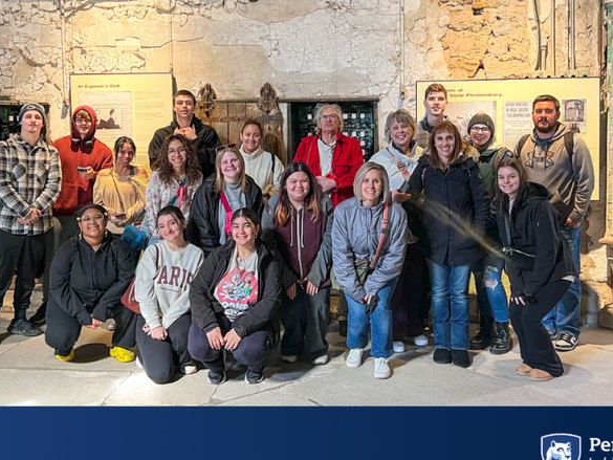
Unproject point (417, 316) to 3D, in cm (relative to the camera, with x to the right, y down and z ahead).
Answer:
(86, 67, 536)

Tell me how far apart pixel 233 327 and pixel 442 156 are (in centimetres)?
185

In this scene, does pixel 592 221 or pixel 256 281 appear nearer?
pixel 256 281

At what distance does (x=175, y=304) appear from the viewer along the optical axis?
4.54 meters

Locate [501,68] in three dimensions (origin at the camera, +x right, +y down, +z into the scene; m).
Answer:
(1.72, -1.42, 6.15)

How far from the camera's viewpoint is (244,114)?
6.36 meters

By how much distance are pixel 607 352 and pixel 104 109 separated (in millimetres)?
4717

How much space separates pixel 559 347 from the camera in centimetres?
516

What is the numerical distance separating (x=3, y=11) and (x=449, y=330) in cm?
496

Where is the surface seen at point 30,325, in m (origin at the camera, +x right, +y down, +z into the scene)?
(-2.26, 0.78, 5.63)

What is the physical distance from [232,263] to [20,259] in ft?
6.73

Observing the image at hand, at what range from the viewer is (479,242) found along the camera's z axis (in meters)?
4.80

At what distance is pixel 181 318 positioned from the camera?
455cm

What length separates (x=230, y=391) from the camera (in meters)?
4.32

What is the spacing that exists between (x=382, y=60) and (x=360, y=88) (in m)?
0.32

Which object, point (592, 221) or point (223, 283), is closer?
point (223, 283)

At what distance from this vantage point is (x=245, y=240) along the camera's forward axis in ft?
14.6

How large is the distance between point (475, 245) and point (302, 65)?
2.51 metres

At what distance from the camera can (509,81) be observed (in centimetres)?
602

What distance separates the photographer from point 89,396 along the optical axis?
14.0 ft

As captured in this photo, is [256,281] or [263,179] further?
[263,179]
